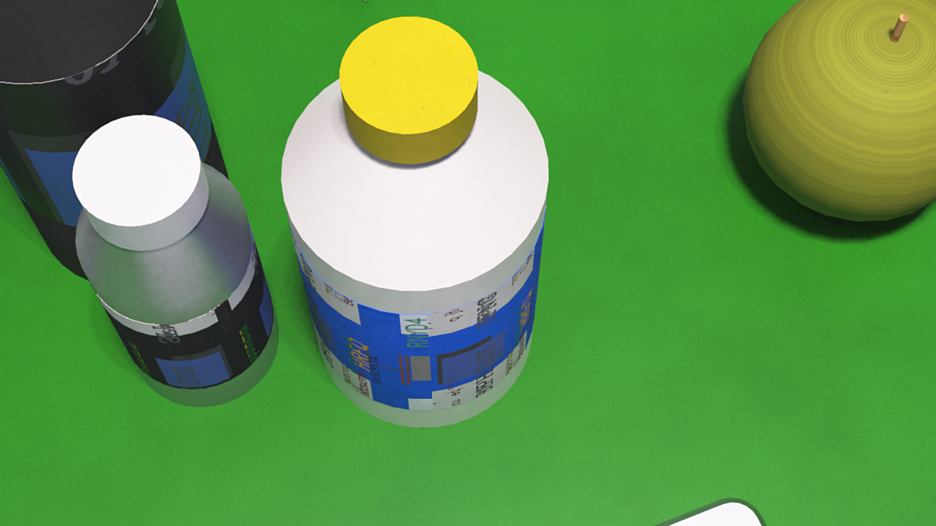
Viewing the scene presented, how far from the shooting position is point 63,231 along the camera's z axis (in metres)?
0.42

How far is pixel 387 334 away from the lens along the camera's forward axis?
370mm

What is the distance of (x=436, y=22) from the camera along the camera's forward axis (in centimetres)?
32.6

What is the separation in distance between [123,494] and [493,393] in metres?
0.11

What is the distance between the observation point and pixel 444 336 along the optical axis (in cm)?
37.1

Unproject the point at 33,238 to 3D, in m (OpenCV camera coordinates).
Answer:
(-0.134, -0.008, 0.458)

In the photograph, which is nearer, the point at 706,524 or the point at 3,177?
the point at 706,524

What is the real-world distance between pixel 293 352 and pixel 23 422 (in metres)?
0.08

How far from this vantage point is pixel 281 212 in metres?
0.46

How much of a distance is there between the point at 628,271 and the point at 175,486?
149 mm

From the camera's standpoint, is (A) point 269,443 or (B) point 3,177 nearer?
(A) point 269,443

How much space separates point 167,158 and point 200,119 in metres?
0.06

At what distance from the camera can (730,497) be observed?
1.352ft

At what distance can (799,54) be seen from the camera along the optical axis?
0.42 m

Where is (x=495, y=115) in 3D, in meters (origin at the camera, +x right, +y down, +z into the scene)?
(0.006, -0.034, 0.344)

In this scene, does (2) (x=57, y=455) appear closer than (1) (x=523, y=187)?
No

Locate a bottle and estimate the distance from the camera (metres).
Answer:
[418,225], 0.336 metres

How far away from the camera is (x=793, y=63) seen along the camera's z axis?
0.42m
